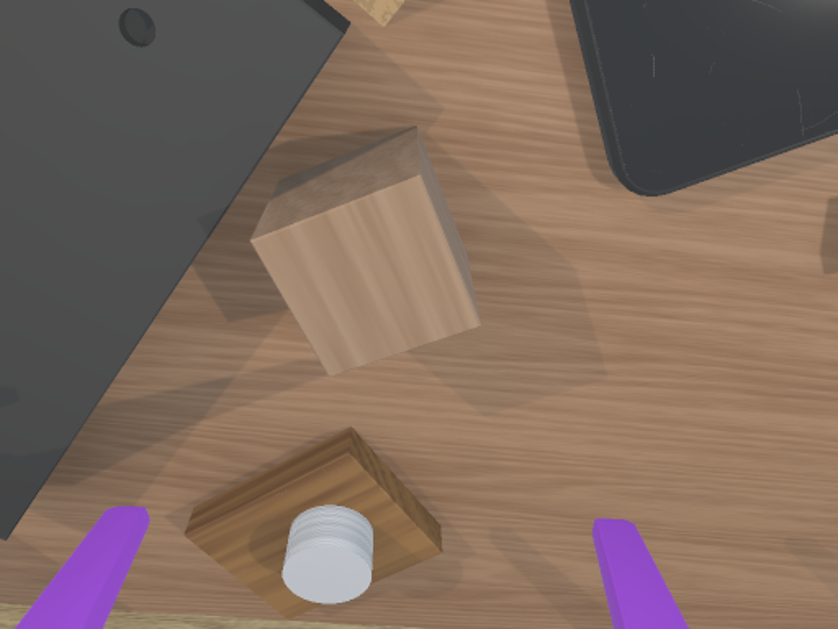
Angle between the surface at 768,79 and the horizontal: 0°
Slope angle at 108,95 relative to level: 0°
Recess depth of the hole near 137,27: 0.3 cm
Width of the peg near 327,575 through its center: 2.6 cm
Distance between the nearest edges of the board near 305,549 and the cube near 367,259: 4.4 cm
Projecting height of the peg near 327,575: 1.5 cm
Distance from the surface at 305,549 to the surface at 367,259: 9.8 cm
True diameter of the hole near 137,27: 0.7 cm
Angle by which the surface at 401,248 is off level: 0°
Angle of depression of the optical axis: 59°
